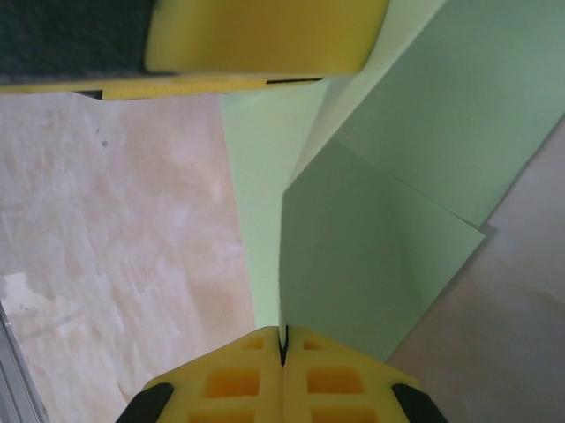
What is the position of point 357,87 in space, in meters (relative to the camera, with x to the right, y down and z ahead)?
(0.021, -0.036, 0.098)

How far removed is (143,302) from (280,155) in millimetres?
98

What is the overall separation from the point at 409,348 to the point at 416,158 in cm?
5.0

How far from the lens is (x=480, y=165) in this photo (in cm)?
8.1

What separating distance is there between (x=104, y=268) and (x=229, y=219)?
9.2 cm

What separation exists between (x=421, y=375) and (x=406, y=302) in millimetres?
19

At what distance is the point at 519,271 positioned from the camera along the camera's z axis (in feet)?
0.26

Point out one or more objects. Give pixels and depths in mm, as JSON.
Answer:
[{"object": "raised paper panel", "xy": [371, 265], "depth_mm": 98}]

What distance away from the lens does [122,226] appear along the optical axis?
169 millimetres

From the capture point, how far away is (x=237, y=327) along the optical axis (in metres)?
0.13

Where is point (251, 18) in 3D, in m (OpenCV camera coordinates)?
(-0.003, -0.021, 0.036)

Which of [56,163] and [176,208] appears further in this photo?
[56,163]

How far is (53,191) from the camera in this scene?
212 mm

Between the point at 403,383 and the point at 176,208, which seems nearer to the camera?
the point at 403,383

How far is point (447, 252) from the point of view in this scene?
0.09 m

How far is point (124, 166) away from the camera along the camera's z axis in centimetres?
16.7

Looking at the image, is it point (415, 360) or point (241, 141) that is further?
point (241, 141)

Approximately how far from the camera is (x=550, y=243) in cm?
7.5
